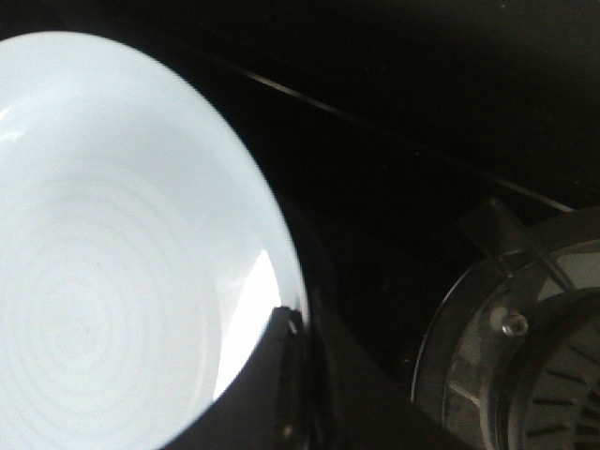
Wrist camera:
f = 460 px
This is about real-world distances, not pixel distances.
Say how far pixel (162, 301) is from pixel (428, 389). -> about 11.7cm
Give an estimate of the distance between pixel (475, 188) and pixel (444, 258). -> about 3.5cm
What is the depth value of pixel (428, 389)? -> about 19.1cm
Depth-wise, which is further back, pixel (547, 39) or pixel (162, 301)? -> pixel (547, 39)
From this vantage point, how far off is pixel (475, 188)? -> about 21.0cm
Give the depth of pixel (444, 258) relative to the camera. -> about 20.7cm
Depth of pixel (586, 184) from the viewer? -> about 20.5cm
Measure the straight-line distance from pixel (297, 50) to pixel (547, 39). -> about 11.4cm
